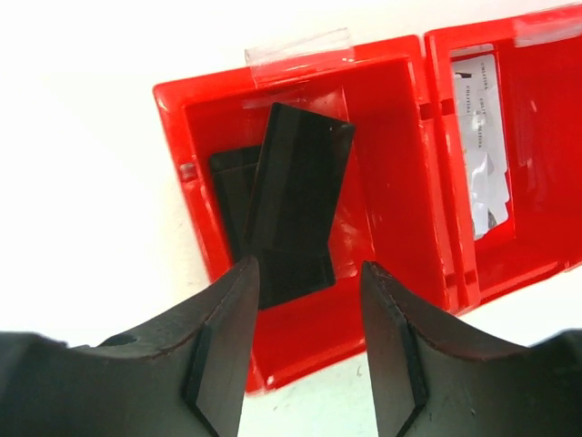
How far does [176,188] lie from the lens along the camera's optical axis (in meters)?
0.236

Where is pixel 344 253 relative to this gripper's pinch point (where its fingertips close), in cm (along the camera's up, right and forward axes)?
(-0.6, 3.0, 11.7)

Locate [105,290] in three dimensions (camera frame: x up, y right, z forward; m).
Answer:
(-0.042, -0.108, 0.237)

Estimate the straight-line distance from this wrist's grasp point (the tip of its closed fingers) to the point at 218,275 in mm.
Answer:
42

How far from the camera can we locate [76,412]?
0.044m

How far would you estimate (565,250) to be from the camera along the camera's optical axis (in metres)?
0.262

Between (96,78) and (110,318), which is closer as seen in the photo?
(96,78)

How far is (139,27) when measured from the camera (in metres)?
0.215

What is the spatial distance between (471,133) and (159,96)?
209 mm

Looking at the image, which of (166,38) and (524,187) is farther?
(524,187)

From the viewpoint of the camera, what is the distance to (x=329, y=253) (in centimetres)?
25.4

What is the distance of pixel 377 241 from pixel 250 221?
88mm

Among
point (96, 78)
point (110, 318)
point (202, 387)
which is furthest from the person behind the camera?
point (110, 318)

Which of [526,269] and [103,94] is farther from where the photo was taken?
[526,269]

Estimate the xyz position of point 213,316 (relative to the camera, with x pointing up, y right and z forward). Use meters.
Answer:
(-0.022, -0.017, 0.089)

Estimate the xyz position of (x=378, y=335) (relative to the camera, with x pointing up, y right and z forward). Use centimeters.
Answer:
(-3.3, 2.5, 11.1)

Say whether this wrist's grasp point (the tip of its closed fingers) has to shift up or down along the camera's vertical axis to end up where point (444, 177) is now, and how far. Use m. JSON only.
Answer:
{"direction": "up", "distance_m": 0.038}

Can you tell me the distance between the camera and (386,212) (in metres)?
0.239

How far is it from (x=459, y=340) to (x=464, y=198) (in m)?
0.137

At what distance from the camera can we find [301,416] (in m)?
0.288

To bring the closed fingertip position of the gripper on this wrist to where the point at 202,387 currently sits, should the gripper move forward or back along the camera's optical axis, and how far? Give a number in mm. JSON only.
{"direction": "back", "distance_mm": 71}

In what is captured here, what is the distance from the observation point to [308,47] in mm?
158

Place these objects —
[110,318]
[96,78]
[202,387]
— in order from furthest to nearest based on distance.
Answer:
[110,318] > [96,78] > [202,387]

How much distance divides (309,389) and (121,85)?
0.762 feet

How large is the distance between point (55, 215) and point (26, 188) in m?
0.019

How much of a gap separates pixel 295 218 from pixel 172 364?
0.184m

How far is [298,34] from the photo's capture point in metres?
0.236
